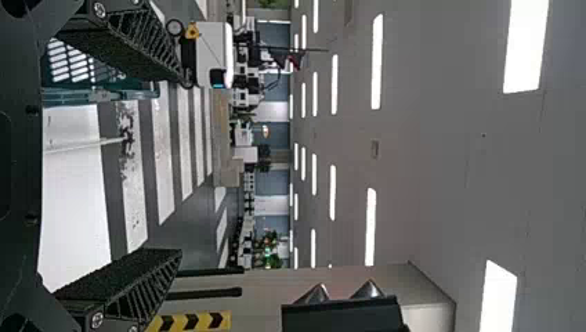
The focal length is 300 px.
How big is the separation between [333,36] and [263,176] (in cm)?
778.2

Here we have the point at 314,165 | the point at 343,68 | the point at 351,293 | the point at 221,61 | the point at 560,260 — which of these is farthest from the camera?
the point at 314,165

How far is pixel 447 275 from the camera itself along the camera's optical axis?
2.660 meters

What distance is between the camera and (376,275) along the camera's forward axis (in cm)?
302.0

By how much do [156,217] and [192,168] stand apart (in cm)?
162.9

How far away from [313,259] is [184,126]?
6.124 meters

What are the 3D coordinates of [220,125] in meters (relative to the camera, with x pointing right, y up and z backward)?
(-1.666, 0.904, -6.874)

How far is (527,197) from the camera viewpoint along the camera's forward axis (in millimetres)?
1843

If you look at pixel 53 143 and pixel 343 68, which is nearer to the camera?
pixel 53 143

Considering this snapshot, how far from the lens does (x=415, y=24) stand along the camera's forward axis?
3.176m

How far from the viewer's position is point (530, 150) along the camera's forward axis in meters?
1.814

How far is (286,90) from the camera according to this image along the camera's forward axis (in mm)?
13027

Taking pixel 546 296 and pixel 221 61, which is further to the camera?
pixel 221 61

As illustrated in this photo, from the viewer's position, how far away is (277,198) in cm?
1324.0

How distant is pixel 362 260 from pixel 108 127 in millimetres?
4059

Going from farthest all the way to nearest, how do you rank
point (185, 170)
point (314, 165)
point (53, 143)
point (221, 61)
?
point (314, 165) → point (185, 170) → point (221, 61) → point (53, 143)

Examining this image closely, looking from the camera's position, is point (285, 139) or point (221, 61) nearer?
point (221, 61)

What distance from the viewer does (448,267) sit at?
8.676ft

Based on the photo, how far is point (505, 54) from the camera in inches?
78.41

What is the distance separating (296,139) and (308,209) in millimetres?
3503

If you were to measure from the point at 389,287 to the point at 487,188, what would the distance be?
49.82 inches

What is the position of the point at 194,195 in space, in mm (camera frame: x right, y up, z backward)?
(-1531, -482, -4635)

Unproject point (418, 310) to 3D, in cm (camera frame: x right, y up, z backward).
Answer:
(104.5, -122.3, -249.1)
